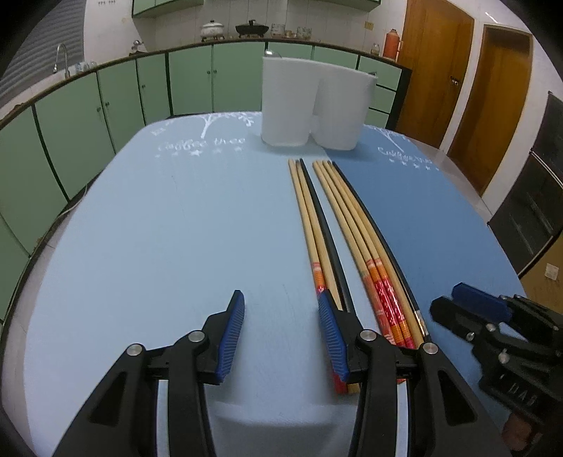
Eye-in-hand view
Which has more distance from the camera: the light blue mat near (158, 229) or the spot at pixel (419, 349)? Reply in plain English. Of the spot at pixel (419, 349) and the light blue mat near (158, 229), the one sitting further away is the light blue mat near (158, 229).
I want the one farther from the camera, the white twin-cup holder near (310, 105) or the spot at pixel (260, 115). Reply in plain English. In terms of distance to the camera, between the white twin-cup holder near (310, 105) and the spot at pixel (260, 115) the larger belongs to the spot at pixel (260, 115).
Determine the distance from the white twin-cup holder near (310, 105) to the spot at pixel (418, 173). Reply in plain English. The Euclidean distance from the white twin-cup holder near (310, 105) to the spot at pixel (418, 173) measures 19.8 cm.
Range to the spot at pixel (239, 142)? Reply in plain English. Measured from the camera, the spot at pixel (239, 142) is 27.4 cm away.
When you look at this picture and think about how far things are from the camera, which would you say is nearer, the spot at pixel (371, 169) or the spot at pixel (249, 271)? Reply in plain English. Between the spot at pixel (371, 169) and the spot at pixel (249, 271), the one closer to the camera is the spot at pixel (249, 271).
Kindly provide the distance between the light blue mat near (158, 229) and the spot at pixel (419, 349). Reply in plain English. The estimated distance from the spot at pixel (419, 349) to the light blue mat near (158, 229) is 19.5 cm.
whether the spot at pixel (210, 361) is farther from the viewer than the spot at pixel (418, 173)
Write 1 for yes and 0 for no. 0
